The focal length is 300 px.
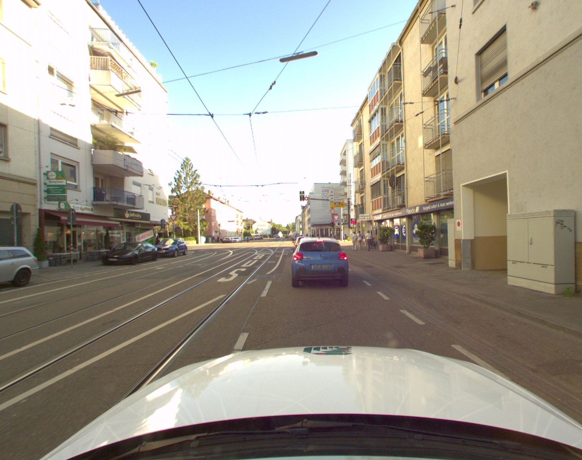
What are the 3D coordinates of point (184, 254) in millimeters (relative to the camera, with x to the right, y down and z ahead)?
(-9638, 2261, 28715)

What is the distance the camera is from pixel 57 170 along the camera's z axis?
64.8 feet

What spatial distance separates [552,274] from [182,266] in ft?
53.7

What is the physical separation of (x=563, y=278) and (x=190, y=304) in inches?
327

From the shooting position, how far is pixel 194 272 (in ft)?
44.4

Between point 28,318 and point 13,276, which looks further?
point 13,276

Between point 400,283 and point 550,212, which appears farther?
point 400,283

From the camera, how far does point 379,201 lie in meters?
22.9

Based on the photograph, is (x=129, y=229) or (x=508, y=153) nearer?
(x=508, y=153)

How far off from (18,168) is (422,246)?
21.3 m

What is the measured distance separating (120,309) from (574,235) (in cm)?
1011

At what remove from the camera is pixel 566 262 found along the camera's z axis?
5.78 metres

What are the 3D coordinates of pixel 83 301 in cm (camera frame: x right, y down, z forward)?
(-514, 180, 806)

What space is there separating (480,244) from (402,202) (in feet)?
30.0

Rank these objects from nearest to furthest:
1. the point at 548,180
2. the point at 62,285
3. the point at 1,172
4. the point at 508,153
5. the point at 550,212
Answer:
the point at 550,212 < the point at 548,180 < the point at 508,153 < the point at 62,285 < the point at 1,172

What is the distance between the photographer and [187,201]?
6911 centimetres

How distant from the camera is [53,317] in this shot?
6.61m

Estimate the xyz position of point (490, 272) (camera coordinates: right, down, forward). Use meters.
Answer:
(6.76, 1.41, 9.25)

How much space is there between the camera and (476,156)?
9.27 meters

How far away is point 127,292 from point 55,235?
14705 mm

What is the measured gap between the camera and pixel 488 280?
7801 millimetres

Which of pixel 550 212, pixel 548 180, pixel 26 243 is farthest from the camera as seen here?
pixel 26 243

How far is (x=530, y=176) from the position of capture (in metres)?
7.00
